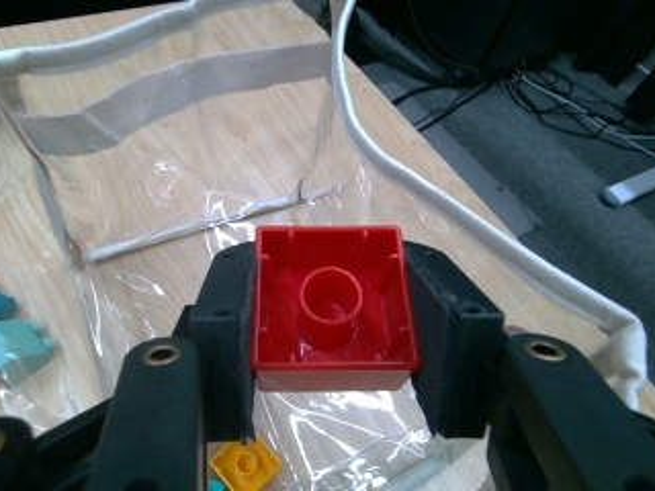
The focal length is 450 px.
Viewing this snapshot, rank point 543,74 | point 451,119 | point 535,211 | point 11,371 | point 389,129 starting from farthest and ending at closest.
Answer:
point 543,74, point 451,119, point 535,211, point 389,129, point 11,371

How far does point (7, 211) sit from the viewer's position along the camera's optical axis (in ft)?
1.109

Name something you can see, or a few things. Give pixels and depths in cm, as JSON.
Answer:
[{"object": "red brick", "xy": [334, 301], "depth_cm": 10.2}]

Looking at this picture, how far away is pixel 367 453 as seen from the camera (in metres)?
0.302

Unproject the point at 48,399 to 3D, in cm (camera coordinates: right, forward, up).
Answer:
(-18.1, 27.3, -10.1)

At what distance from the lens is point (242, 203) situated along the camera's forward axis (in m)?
0.392

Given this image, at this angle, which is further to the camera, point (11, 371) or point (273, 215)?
point (273, 215)

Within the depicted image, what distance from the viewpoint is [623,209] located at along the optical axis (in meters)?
1.497

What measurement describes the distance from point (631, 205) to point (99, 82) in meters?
1.617

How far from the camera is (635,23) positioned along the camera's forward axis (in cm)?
174.1

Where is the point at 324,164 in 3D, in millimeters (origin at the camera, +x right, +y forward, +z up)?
(-4, 439, 79)

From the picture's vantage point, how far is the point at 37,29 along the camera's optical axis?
1.514ft

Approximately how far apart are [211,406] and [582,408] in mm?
54

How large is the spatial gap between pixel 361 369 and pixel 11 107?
0.178 metres

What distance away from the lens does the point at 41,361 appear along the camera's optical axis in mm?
278

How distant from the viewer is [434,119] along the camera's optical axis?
1.549 metres

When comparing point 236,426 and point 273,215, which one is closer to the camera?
point 236,426

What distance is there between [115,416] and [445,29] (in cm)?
170.8
